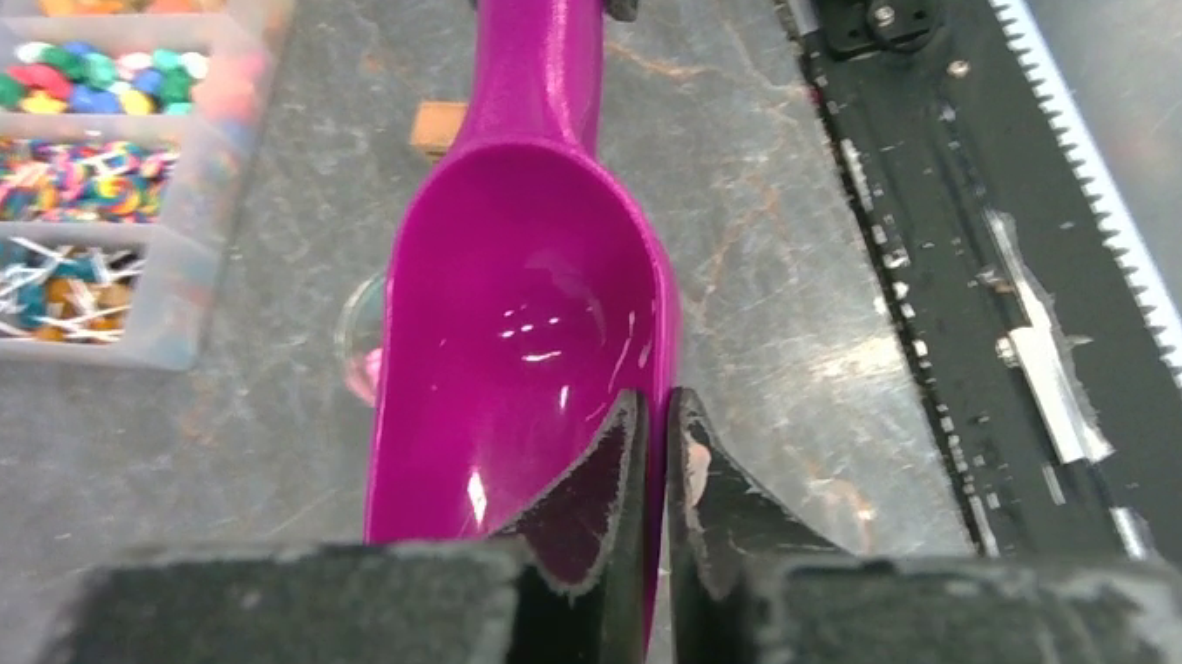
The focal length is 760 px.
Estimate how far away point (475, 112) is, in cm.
14.8
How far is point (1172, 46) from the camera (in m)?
0.422
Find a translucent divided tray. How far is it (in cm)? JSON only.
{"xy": [237, 35], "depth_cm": 47.6}
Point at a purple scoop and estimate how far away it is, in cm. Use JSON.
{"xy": [529, 293], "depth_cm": 17.1}
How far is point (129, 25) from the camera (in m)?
0.492
